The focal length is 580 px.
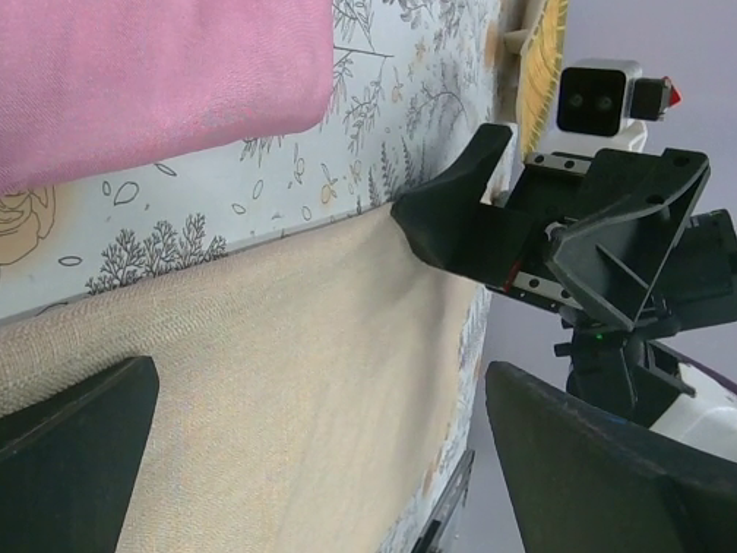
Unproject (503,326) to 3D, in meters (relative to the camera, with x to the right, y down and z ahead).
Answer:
(0.182, 0.069, 0.791)

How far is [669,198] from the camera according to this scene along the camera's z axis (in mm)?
296

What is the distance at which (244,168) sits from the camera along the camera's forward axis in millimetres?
180

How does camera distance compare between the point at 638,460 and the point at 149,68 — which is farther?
the point at 149,68

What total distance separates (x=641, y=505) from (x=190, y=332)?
123 mm

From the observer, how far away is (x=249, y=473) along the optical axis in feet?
0.70

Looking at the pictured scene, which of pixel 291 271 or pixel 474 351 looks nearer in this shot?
pixel 291 271

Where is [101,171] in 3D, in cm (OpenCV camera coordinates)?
(-5.7, -2.2, 11.9)

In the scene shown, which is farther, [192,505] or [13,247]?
[192,505]

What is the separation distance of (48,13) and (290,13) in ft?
0.22

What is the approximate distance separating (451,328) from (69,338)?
438 mm

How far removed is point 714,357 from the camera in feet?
2.35

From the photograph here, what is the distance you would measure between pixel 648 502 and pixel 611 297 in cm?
23.8

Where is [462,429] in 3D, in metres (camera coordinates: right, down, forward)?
(0.120, 0.196, 0.737)

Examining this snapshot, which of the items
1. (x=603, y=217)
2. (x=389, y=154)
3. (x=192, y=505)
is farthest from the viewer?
(x=389, y=154)

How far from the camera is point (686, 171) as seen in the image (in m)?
0.31

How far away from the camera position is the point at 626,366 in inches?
15.59

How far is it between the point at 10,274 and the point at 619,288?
0.905ft

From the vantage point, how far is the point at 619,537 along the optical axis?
8.4 cm

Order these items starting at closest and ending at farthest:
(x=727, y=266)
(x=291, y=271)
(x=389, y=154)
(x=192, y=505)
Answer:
(x=192, y=505) < (x=291, y=271) < (x=389, y=154) < (x=727, y=266)

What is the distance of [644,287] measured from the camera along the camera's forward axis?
0.30m

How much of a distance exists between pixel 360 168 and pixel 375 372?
130 mm

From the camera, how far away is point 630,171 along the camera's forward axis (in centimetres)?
33.5
